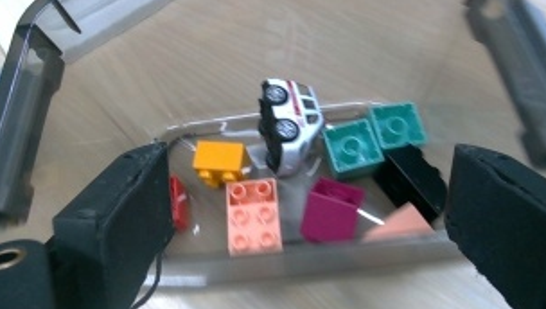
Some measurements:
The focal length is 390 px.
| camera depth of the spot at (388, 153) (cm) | 24.6 |
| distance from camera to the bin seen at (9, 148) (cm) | 16.9 |
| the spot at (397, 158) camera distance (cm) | 24.3 |
